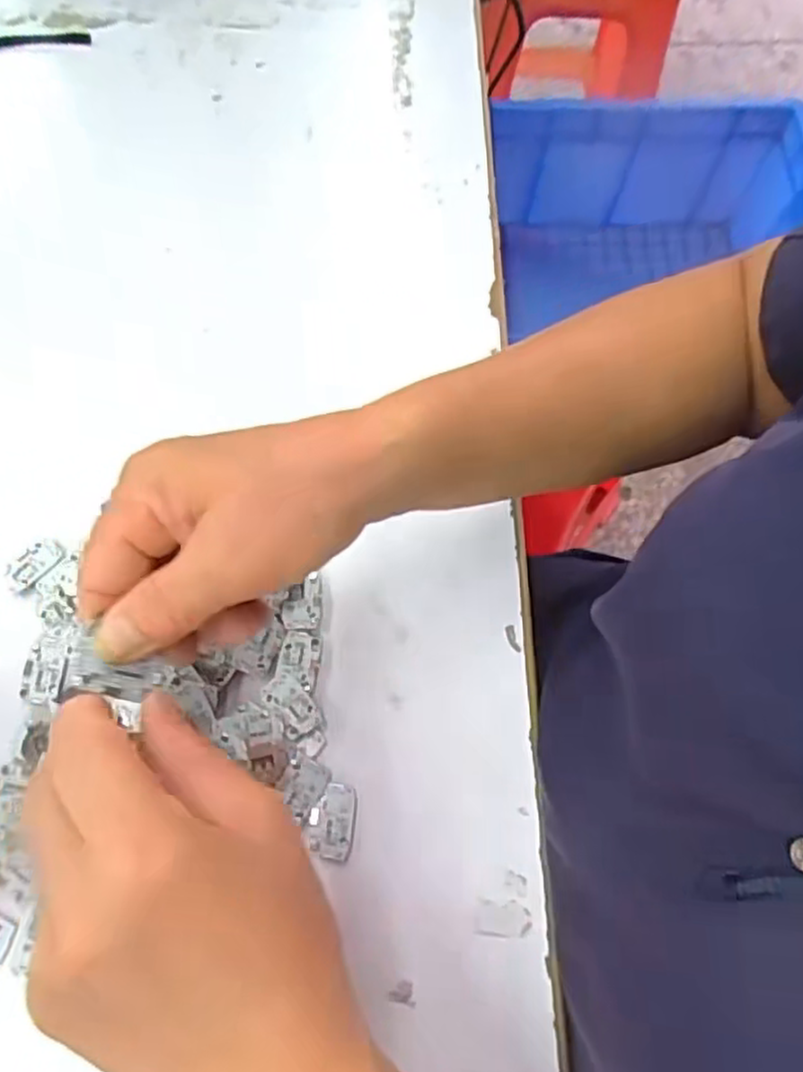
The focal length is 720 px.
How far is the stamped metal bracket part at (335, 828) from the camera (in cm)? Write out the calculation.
Endpoints: (338, 782), (326, 862)
Physical size ≈ 3.5 cm
Size in the image = sqrt((338 - 326)^2 + (862 - 782)^2) = 81 px
Depth = focal length * physical size / size in the image = 720 * 3.5 / 81 = 31.1 cm
